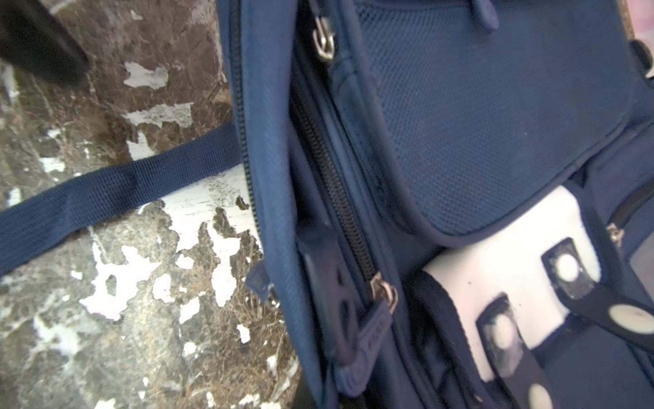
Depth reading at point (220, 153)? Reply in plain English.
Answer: The picture puts point (220, 153) at a depth of 14.4 centimeters.
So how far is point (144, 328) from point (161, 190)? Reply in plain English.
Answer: Between point (144, 328) and point (161, 190), the distance is 7.4 centimeters.
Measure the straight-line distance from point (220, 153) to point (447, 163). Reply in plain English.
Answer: From point (220, 153) to point (447, 163) it is 12.6 centimeters.
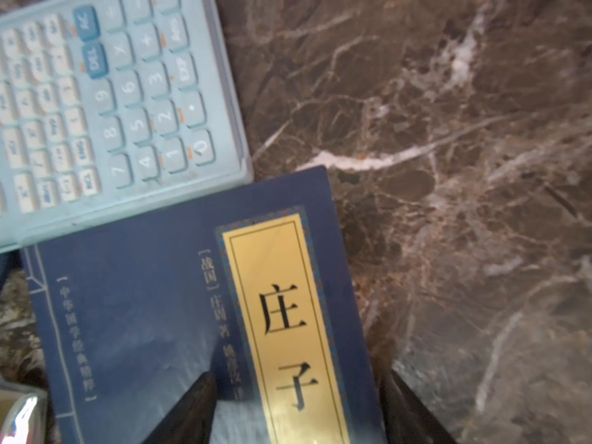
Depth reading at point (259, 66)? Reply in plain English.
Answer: The picture puts point (259, 66) at a depth of 10.5 centimeters.
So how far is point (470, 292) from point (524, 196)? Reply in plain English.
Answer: Between point (470, 292) and point (524, 196), the distance is 4.2 centimeters.
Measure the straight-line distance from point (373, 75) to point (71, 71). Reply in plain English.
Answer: From point (373, 75) to point (71, 71) it is 11.6 centimeters.
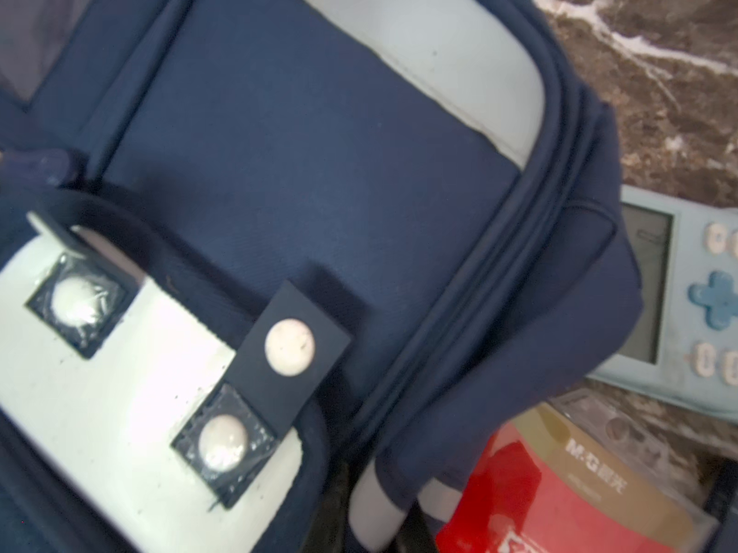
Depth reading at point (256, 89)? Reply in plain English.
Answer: The picture puts point (256, 89) at a depth of 10.4 centimeters.
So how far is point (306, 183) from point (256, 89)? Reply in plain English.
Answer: Between point (306, 183) and point (256, 89), the distance is 3.7 centimeters.
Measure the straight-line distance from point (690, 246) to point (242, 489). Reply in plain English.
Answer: From point (690, 246) to point (242, 489) it is 18.7 centimeters.
